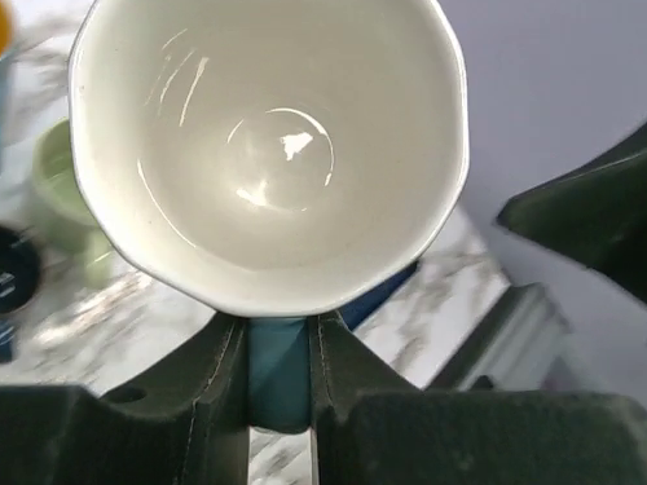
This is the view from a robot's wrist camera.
### Compare the depth of point x=479, y=333 and point x=535, y=203; which is closer to the camera? Answer in JSON.
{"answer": "point x=535, y=203"}

### checking depth order, point x=300, y=176 or point x=506, y=179 nearer the camera? Answer in JSON.
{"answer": "point x=300, y=176"}

### Find the distance between point x=38, y=351 and the camera. [millimetres] Answer in JSON.
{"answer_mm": 370}

### How far does point x=573, y=104 sit from point x=506, y=179 (millimetres)? Answer in JSON.
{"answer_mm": 134}

### I want to know how far point x=588, y=255 is from point x=38, y=351. [millimetres] Answer in JSON.
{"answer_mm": 369}

### What is the direct line distance between point x=479, y=333 and point x=300, y=176 (millimetres)? Answer in JSON.
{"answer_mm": 589}

### In terms of depth, which comes first from the camera: point x=588, y=255 or point x=573, y=104? Answer in JSON.
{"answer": "point x=588, y=255"}

